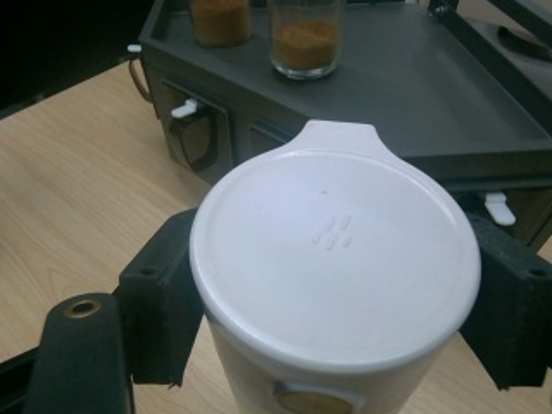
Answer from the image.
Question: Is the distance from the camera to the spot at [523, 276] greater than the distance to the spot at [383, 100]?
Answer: nope

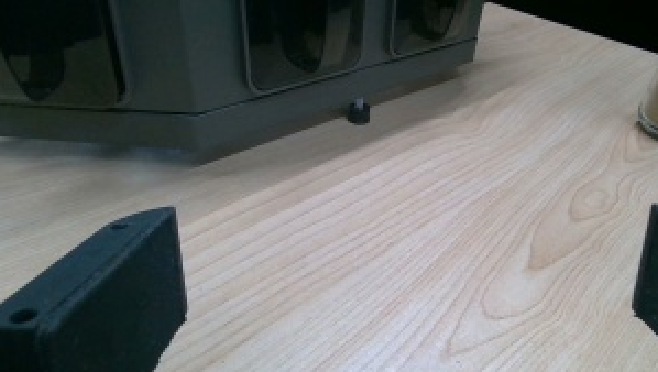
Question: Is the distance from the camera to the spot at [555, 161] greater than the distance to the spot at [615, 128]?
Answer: nope

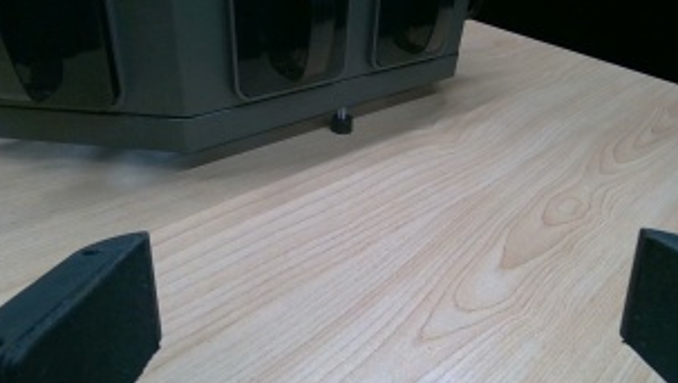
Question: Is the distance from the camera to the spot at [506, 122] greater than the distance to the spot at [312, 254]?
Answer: yep

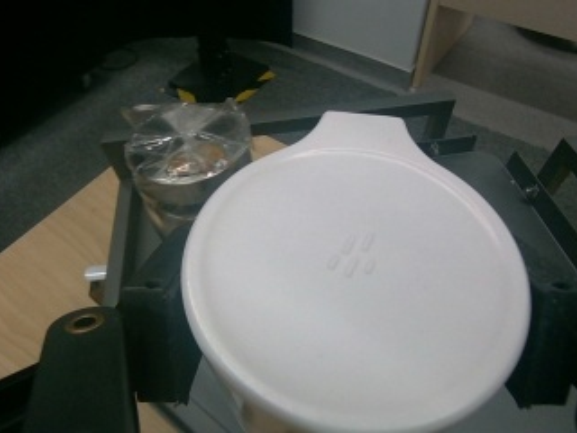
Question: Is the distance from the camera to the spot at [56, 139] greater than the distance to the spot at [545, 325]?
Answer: yep

